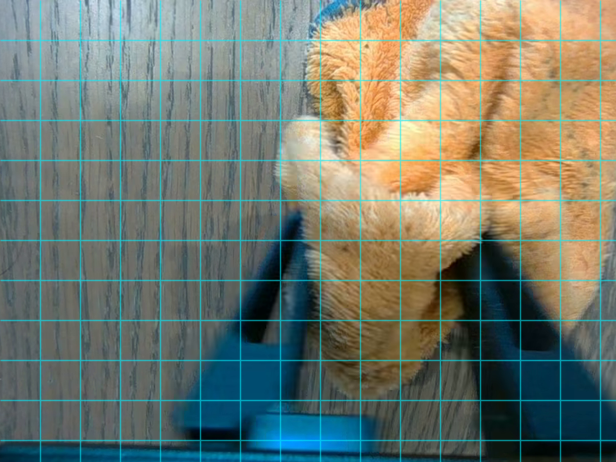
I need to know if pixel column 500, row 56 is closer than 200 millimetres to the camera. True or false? True.
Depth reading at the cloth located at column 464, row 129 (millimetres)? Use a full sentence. In camera coordinates, the cloth located at column 464, row 129 has a depth of 95 millimetres.
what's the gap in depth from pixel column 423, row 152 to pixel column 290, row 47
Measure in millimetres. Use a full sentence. Relative to the camera, pixel column 290, row 47 is deeper than pixel column 423, row 152 by 40 millimetres.
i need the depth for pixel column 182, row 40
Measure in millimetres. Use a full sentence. The distance from the camera to pixel column 182, row 40 is 136 millimetres.
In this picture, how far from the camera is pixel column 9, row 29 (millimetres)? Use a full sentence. Pixel column 9, row 29 has a depth from the camera of 137 millimetres.
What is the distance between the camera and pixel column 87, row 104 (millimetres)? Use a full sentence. Relative to the camera, pixel column 87, row 104 sits at a depth of 140 millimetres.
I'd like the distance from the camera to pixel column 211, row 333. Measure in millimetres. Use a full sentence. Pixel column 211, row 333 lies at roughly 153 millimetres from the camera.
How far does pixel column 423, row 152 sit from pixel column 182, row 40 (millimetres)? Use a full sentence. The Euclidean distance from pixel column 182, row 40 to pixel column 423, row 152 measures 89 millimetres.
